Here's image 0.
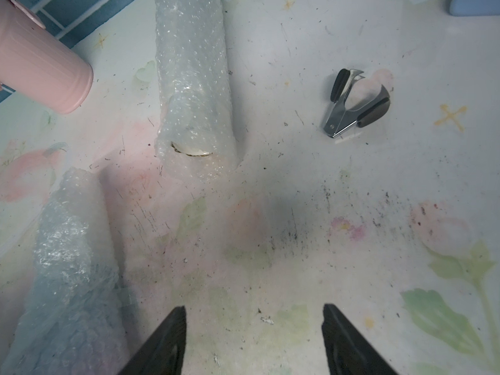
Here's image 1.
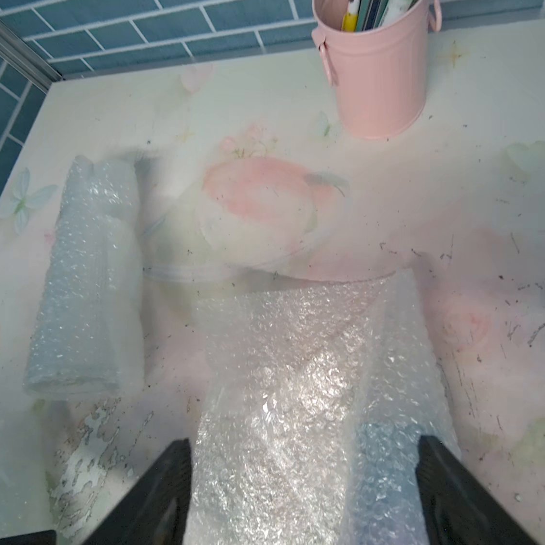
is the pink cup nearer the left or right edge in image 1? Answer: right
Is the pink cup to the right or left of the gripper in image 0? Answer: left
